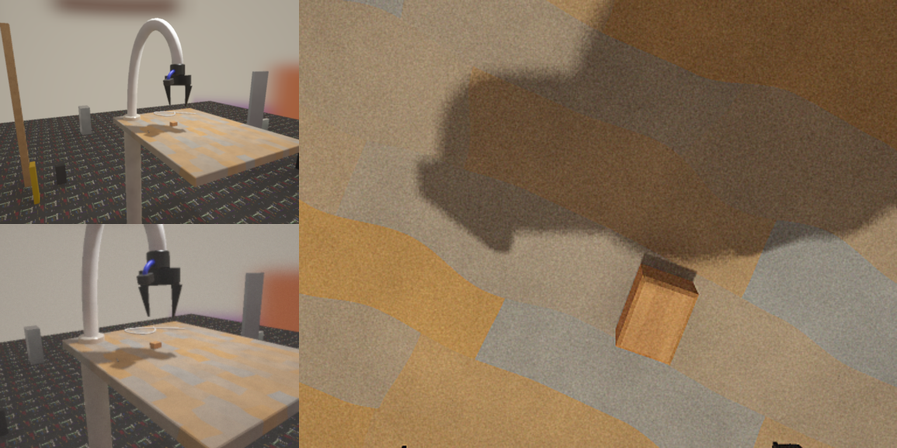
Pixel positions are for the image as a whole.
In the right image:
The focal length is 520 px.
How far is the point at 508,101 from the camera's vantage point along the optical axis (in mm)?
195

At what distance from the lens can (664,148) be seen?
0.645 feet

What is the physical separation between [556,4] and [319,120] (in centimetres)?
10.1

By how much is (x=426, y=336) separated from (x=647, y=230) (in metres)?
0.10

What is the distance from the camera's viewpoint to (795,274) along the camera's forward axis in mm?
204

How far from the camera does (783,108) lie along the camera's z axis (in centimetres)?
19.2

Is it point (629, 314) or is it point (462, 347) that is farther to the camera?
point (462, 347)

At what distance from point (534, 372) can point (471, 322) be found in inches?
1.33

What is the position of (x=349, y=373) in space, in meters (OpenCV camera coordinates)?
(-0.105, 0.064, 0.219)

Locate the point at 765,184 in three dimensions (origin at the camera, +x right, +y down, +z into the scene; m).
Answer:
(0.064, -0.015, 0.198)

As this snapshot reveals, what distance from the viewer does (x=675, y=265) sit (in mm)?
205

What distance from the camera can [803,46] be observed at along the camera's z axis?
188mm

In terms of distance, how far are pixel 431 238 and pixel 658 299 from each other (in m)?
0.09

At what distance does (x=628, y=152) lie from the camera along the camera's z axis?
197 mm

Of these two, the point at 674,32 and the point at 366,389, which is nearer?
the point at 674,32

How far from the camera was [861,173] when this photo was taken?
196 millimetres

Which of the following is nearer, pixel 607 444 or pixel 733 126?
pixel 733 126

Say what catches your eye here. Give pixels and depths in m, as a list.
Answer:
- block (655, 314): 0.190 m
